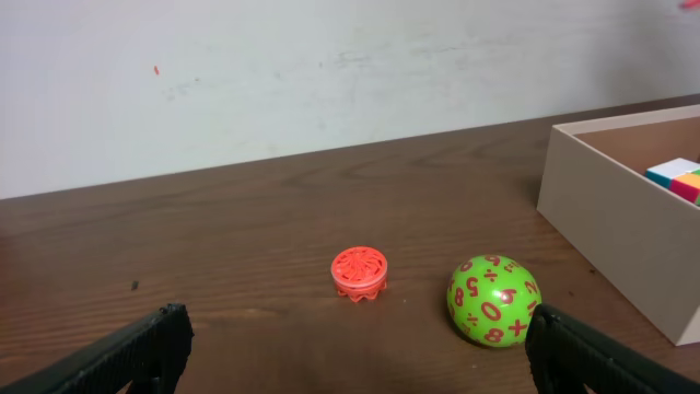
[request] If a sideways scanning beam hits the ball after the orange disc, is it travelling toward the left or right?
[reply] right
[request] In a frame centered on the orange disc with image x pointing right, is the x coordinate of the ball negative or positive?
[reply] positive
